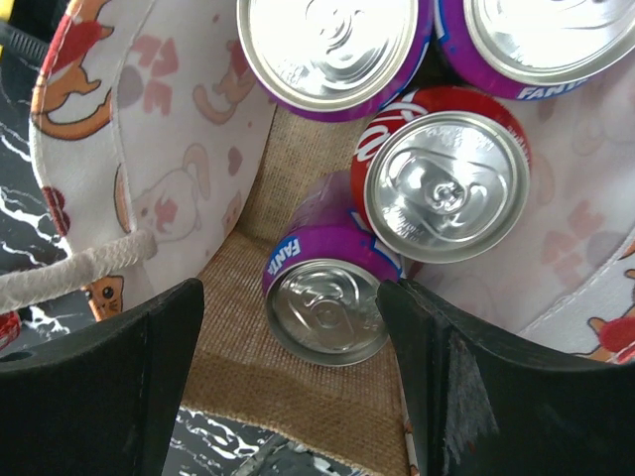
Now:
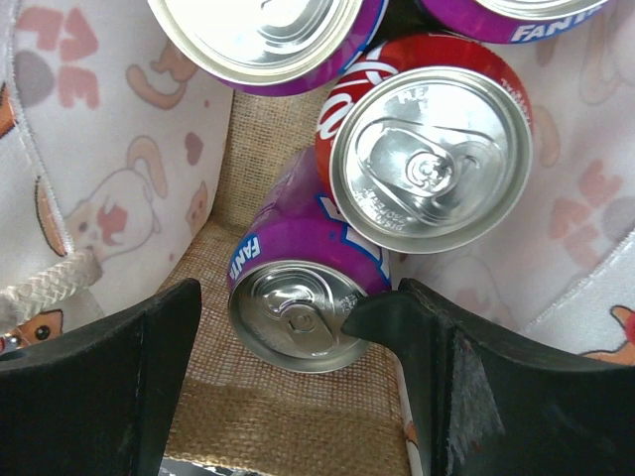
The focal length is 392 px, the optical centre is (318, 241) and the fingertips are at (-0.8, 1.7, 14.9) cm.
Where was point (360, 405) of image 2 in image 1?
[367, 397]
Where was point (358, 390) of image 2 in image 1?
[366, 385]
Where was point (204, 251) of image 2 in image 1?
[231, 254]
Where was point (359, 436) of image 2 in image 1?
[366, 422]
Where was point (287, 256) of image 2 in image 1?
[324, 256]
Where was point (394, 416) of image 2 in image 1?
[395, 412]
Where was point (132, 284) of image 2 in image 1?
[175, 268]
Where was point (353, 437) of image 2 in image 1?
[361, 422]
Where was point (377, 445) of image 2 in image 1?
[381, 432]
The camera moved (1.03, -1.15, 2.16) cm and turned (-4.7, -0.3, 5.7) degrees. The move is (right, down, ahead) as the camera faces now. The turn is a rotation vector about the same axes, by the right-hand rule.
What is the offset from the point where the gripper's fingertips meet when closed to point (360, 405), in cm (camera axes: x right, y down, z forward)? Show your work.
In image 1: (367, 397)
Lens distortion: small
With the camera's turn undone = (367, 397) rotated by (4.7, 0.3, -5.7) degrees = (381, 355)
Shift in y = 355 - 405 = -50 px
Pixels from centre = 355 - 241 = 114 px
Depth = (focal length * move down - pixels from centre * move ahead) / shift = (392 * (-1.15) - 114 * 2.16) / (-50) = (-450.8 - 246.24) / (-50) = -697.04 / (-50) = 13.9 cm
Right of the camera = (x - centre x) * depth / focal length = (360 - 318) * 13.9 / 392 = 1.5 cm
Down from the camera = (y - centre y) * depth / focal length = (405 - 241) * 13.9 / 392 = 5.8 cm
From the fingertips = (right, down, depth) - fingertips = (1.5, 5.8, 13.9) - (-0.8, 1.7, 14.9) = (2.3, 4.1, -1.0) cm
Would the fingertips close on that exact spot? maybe
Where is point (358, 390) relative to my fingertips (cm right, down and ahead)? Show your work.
In image 1: (366, 385)
Lens distortion: small
With the camera's turn undone = (366, 385) rotated by (4.7, 0.3, -5.7) degrees = (379, 344)
Shift in y = 344 - 390 = -46 px
Pixels from centre = 344 - 241 = 103 px
Depth = (focal length * move down - pixels from centre * move ahead) / shift = (392 * (-1.15) - 103 * 2.16) / (-46) = (-450.8 - 222.48) / (-46) = -673.28 / (-46) = 14.6 cm
Right of the camera = (x - centre x) * depth / focal length = (358 - 318) * 14.6 / 392 = 1.5 cm
Down from the camera = (y - centre y) * depth / focal length = (390 - 241) * 14.6 / 392 = 5.5 cm
From the fingertips = (right, down, depth) - fingertips = (1.5, 5.5, 14.6) - (-0.8, 1.7, 14.9) = (2.3, 3.8, -0.3) cm
Would the fingertips close on that exact spot? no
